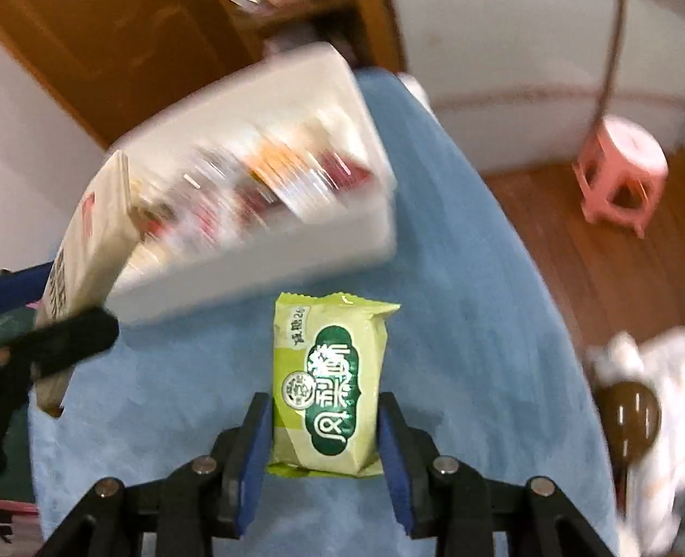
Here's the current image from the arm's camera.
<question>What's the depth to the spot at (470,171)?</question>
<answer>29.7 cm</answer>
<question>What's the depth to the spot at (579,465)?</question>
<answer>16.4 cm</answer>
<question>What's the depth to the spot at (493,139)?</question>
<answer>96.2 cm</answer>
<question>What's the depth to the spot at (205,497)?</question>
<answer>6.3 cm</answer>
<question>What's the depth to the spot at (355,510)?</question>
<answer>19.1 cm</answer>
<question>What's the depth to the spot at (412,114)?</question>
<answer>35.2 cm</answer>
